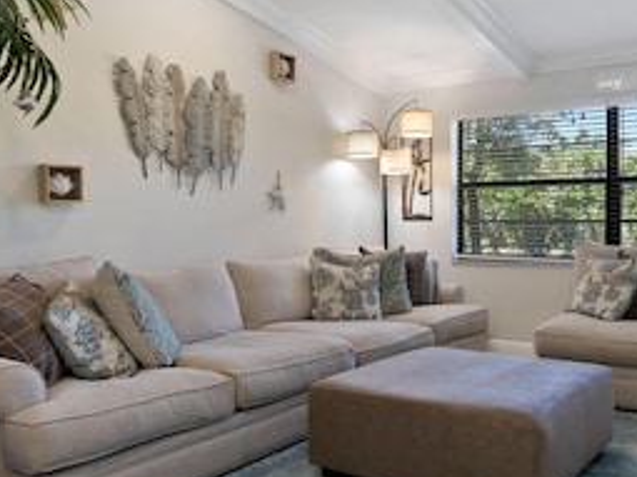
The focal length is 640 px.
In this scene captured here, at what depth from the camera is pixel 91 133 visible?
11.9 feet

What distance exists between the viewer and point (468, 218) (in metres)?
5.43

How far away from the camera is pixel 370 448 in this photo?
8.22 ft

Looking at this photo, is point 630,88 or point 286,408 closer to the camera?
point 286,408

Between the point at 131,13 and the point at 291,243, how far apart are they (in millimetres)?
1870

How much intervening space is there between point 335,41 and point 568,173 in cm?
210

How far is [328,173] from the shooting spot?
16.9 ft

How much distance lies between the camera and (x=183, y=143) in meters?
4.03

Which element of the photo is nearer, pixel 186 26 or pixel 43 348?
pixel 43 348

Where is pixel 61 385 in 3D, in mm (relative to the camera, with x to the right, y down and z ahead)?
(-958, 567, 2640)

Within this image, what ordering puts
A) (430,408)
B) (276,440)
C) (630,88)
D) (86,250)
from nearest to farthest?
1. (430,408)
2. (276,440)
3. (86,250)
4. (630,88)

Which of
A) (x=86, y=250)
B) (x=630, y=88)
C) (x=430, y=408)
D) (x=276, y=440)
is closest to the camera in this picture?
(x=430, y=408)

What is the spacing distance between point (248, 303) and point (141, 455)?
1.59 metres

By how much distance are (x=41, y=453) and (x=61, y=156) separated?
173 cm

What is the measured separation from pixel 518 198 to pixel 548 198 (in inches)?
10.2

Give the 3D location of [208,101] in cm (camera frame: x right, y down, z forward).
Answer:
(-64, -86, 417)

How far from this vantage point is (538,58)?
4876 mm

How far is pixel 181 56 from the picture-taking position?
159 inches

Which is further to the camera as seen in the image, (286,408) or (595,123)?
(595,123)

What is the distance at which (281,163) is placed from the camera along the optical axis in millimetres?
4735

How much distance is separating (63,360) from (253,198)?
2.02 meters

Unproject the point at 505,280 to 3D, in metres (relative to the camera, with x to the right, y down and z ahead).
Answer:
(1.57, 0.35, 5.11)

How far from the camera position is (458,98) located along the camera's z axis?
5376 mm
